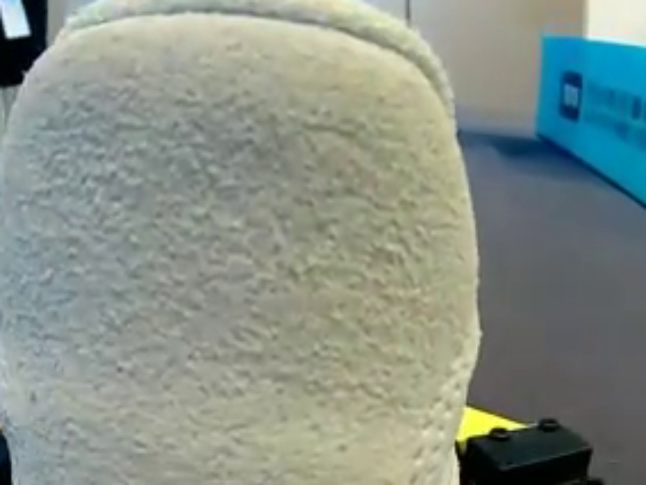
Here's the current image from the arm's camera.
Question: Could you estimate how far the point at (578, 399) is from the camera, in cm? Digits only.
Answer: 16.3

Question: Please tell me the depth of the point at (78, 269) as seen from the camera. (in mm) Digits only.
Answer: 49

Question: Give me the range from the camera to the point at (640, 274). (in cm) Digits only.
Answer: 25.5

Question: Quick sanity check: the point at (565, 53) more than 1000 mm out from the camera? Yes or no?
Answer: No.

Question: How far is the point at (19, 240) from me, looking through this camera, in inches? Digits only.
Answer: 2.0

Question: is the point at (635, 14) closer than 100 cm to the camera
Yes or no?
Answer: No.

